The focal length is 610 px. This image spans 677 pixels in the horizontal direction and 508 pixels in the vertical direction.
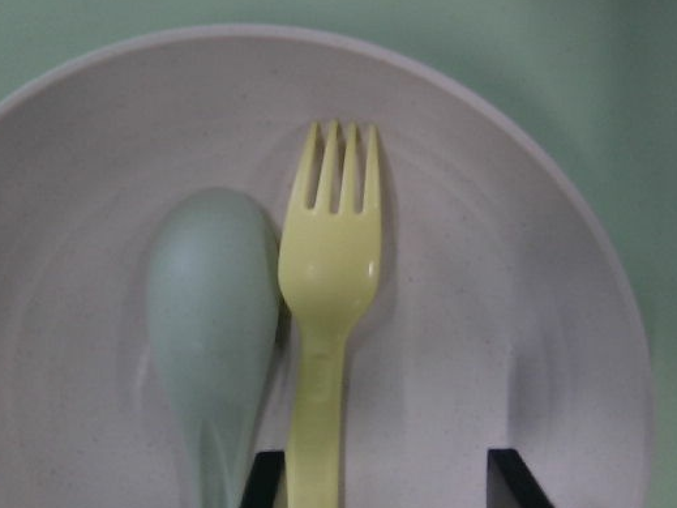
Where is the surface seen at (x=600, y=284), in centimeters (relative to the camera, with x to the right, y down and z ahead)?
(6.8, 0.8, 15.6)

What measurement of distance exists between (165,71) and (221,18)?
28 millimetres

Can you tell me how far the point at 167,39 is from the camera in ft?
0.460

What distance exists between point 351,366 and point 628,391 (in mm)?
77

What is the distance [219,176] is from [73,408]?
0.265 feet

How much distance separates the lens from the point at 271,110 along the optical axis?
0.159 metres

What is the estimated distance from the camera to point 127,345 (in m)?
0.174

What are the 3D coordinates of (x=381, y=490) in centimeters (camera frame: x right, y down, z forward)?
(1.3, 7.1, 17.9)

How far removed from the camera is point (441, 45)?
6.55 inches

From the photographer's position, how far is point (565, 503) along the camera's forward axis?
0.407 feet

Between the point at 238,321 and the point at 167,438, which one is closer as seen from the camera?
the point at 238,321

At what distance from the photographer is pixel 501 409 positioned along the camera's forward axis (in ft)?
0.579

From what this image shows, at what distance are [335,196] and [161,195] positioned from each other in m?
0.048

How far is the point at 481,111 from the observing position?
142mm

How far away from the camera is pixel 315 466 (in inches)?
6.62

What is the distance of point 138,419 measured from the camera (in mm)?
177

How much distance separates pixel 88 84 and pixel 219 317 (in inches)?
2.55

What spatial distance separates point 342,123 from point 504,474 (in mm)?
95

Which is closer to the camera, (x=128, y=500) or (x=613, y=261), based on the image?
(x=613, y=261)

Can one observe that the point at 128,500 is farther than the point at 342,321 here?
Yes

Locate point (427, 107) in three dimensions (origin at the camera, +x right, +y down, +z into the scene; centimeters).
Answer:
(2.2, -3.6, 14.9)
